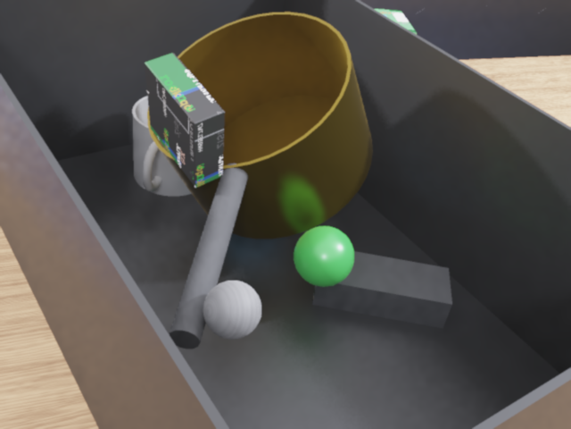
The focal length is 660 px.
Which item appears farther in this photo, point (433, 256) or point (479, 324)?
point (433, 256)

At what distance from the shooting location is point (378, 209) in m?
0.79

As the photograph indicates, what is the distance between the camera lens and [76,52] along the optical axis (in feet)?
2.38

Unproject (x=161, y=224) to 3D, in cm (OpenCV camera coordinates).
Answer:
(-13.6, 1.1, 72.3)

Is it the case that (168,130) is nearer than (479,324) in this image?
Yes

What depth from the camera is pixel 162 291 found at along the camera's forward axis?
0.64 m

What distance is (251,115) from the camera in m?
0.75

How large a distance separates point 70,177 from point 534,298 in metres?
0.52

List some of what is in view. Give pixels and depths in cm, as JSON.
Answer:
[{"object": "block", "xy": [391, 290], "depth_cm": 63.6}, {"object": "ball", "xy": [324, 256], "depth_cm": 59.1}, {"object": "box", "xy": [185, 119], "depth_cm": 49.5}]

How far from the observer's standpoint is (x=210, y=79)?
70.3cm

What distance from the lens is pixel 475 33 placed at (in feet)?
4.51

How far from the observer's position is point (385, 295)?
0.64m

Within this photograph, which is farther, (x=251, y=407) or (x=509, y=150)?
(x=509, y=150)

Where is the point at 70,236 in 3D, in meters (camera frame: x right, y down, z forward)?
(-0.140, 0.014, 0.427)

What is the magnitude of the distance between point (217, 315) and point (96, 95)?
0.43 metres

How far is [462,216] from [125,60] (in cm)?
42.0

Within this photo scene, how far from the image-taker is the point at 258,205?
23.47 inches

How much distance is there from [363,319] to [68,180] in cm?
34.3
